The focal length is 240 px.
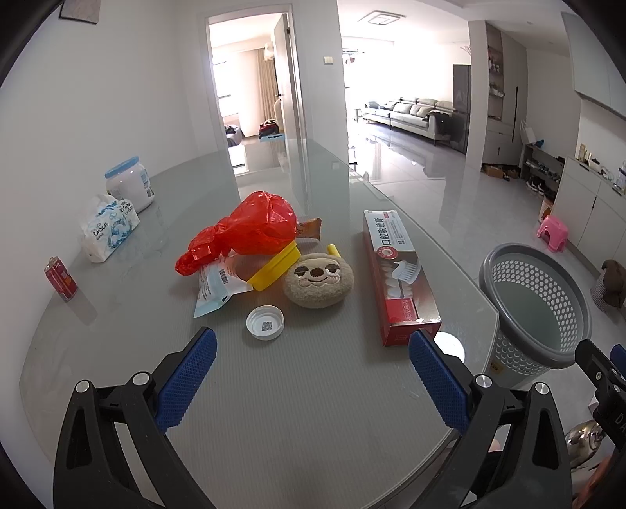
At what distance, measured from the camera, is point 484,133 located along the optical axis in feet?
7.74

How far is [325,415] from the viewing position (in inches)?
6.95

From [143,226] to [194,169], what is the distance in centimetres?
45.4

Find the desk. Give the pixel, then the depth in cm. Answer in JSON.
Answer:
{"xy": [297, 423], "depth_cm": 17.2}

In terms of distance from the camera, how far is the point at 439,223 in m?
1.74

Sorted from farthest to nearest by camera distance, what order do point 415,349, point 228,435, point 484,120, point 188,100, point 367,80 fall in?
point 367,80 > point 484,120 > point 188,100 > point 228,435 > point 415,349

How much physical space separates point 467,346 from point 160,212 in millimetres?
706

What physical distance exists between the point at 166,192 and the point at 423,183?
8.255 feet

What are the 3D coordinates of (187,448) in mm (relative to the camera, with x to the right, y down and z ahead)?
(-115, 170, 147)

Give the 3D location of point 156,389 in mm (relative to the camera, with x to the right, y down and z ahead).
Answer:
(-54, 44, 61)

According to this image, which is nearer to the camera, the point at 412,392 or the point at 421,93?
the point at 412,392

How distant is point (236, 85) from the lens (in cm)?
443.5

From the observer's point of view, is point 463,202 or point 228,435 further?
point 463,202

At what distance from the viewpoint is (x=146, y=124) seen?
1180 mm

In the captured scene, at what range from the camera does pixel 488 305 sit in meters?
0.24

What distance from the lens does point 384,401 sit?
18.0cm

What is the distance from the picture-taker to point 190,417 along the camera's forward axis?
173mm

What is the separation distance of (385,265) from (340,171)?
1.410 ft
